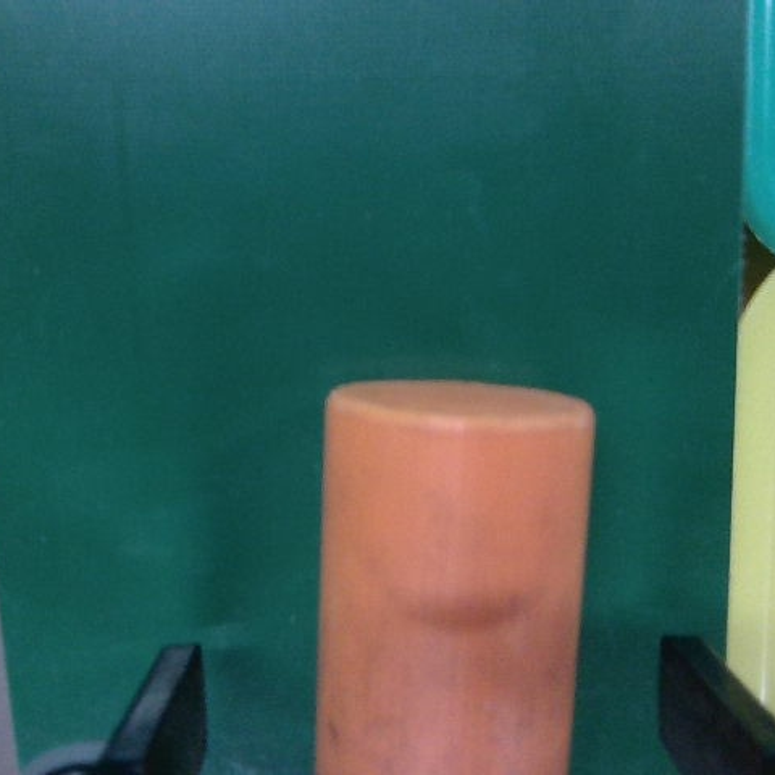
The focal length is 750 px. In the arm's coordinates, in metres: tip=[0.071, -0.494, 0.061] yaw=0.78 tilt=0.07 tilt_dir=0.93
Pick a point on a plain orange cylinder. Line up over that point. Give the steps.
Plain orange cylinder: pixel (449, 564)
Where the gripper would land: (426, 657)
Offset right in the image ≈ 0.001 m
Offset up in the image ≈ 0.032 m
Image right, in the arm's axes = (cos(yaw), sin(yaw)) = (cos(0.78), sin(0.78)) = (0.711, 0.703)
Image up, in the arm's axes = (-sin(yaw), cos(yaw)) = (-0.703, 0.711)
Move = offset right * image right + offset up * image up = 0.001 * (0.711, 0.703) + 0.032 * (-0.703, 0.711) = (-0.022, 0.023) m
New position = tip + move = (0.071, -0.494) + (-0.022, 0.023) = (0.049, -0.471) m
Distance to move = sqrt((-0.022)^2 + 0.023^2) = 0.032 m
Lined up before the move (within 0.02 m)? 0.032 >= 0.02, so no
